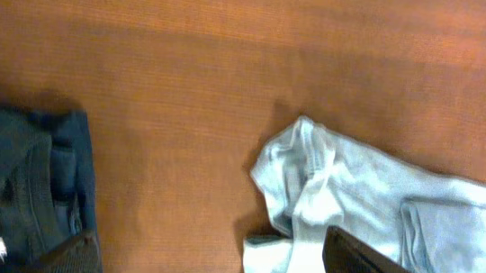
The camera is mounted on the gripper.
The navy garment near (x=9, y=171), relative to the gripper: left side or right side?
Left
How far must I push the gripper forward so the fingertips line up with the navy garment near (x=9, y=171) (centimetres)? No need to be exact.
10 centimetres
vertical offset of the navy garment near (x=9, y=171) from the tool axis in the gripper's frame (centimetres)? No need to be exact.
4 centimetres down
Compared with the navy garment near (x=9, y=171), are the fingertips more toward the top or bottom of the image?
Bottom
